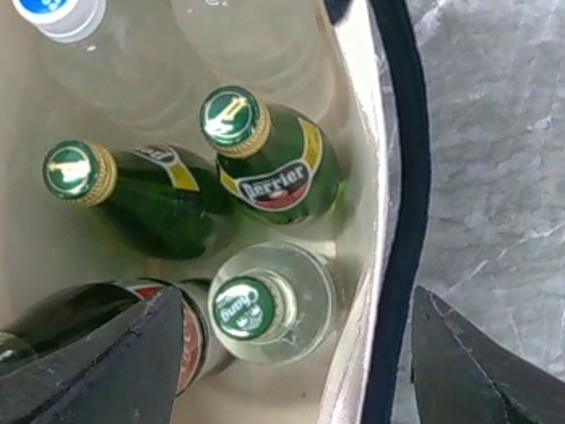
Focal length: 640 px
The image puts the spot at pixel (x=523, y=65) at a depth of 42.6 cm.
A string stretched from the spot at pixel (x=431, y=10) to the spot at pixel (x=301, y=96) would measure 13.1 cm.
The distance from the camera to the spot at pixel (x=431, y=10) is 44.1 cm.
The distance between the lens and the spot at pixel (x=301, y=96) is 38.1 cm.
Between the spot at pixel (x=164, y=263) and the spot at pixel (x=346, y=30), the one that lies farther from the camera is the spot at pixel (x=164, y=263).
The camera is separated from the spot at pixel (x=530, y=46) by 42.7 cm.
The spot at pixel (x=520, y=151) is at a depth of 42.1 cm.
